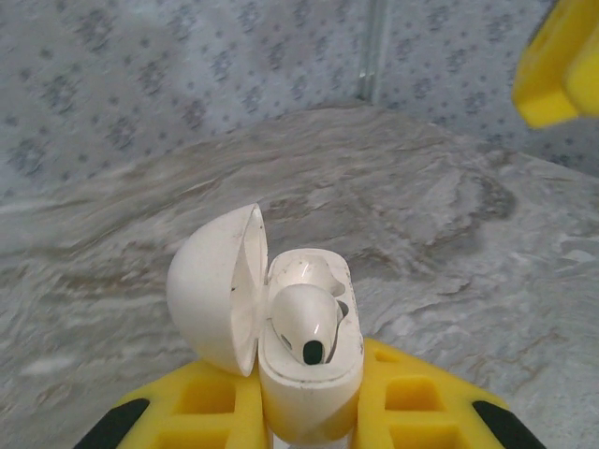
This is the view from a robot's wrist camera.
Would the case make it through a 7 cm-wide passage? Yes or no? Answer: Yes.
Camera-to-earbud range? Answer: 6.7 cm.
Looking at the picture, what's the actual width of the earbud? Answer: 1.3 cm.
